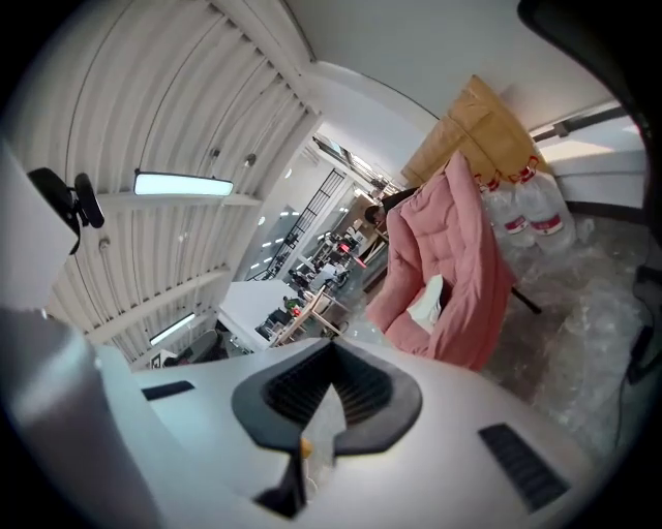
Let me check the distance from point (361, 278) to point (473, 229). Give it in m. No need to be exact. Approx. 2.9 metres
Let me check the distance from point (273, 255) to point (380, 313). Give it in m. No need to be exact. Approx. 3.8 metres
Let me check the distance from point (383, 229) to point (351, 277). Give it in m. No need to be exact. Approx. 1.5 metres
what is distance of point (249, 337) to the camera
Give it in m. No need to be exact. Approx. 3.7 metres
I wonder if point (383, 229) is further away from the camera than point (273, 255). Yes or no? No
